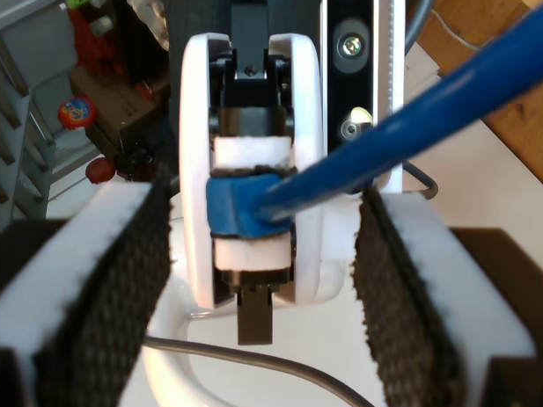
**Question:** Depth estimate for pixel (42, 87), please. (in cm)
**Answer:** 384.3 cm

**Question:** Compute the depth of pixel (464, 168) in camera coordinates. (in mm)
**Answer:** 1931 mm

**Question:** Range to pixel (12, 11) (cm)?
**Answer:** 302.9 cm

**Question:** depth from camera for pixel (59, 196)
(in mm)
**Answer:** 4592 mm

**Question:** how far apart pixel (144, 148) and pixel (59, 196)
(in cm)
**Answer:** 114.7 cm

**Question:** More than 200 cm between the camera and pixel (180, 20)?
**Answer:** No

